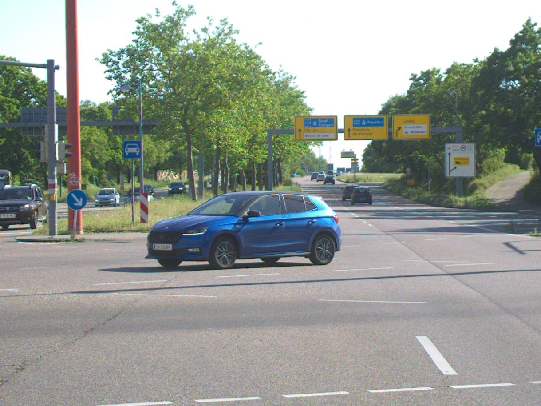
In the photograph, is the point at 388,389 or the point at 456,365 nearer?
the point at 388,389

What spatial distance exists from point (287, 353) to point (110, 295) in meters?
7.43

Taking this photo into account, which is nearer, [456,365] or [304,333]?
[456,365]

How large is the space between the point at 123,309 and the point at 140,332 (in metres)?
3.01

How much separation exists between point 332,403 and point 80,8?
126ft

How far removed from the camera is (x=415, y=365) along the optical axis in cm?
1322

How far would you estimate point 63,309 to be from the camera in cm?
1899

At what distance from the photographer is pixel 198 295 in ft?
69.2

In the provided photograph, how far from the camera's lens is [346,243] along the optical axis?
29827 mm

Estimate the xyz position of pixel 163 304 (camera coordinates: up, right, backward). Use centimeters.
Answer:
(-130, -137, -1959)

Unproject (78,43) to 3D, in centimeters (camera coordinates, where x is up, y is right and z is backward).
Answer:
(497, -603, -4794)

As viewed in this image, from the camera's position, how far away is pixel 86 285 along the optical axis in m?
23.2

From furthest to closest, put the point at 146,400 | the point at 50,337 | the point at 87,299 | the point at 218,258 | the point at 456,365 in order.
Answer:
the point at 218,258
the point at 87,299
the point at 50,337
the point at 456,365
the point at 146,400

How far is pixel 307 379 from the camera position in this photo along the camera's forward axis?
40.0 feet

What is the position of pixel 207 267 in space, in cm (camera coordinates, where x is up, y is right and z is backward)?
(-119, -116, -2822)

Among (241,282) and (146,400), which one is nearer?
(146,400)

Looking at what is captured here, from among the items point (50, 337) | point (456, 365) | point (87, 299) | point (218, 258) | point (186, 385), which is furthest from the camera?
point (218, 258)

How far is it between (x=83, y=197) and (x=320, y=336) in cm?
2853

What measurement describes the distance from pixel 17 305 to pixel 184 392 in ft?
26.9

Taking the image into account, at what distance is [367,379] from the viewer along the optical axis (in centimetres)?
1227

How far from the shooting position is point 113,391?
1162cm

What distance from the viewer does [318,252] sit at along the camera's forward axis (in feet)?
96.0

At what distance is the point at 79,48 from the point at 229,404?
125 feet
